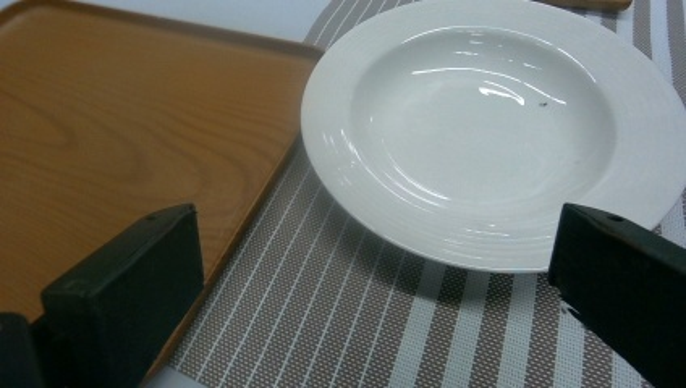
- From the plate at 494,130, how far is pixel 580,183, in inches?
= 2
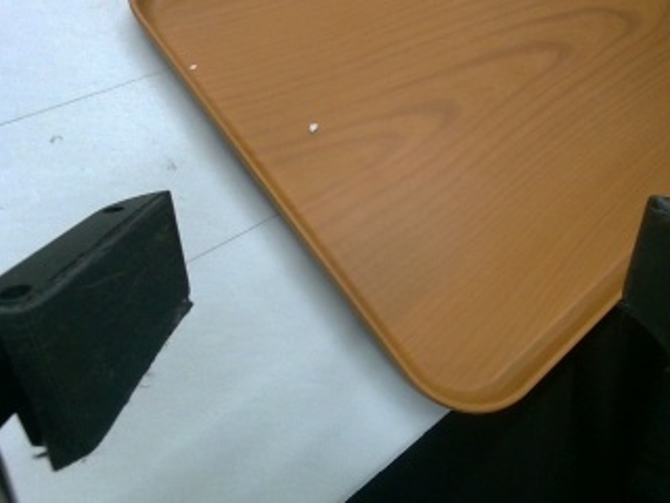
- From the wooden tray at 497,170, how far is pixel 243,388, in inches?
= 6
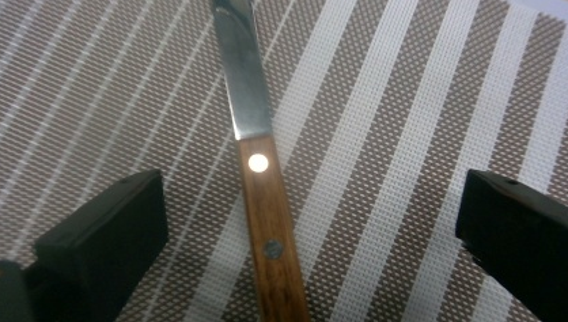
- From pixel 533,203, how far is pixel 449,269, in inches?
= 2
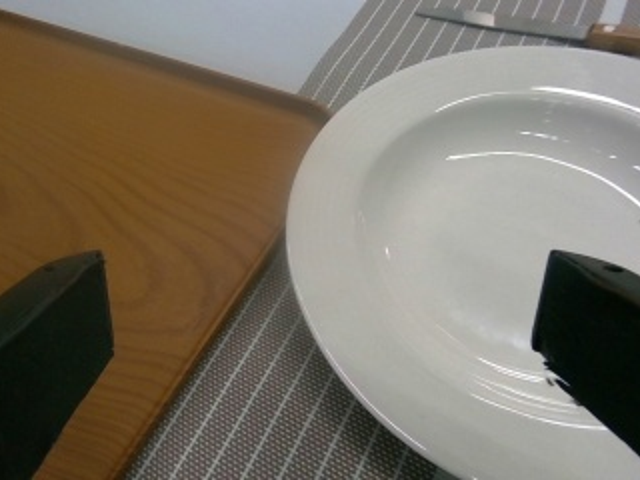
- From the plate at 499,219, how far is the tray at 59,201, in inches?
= 10
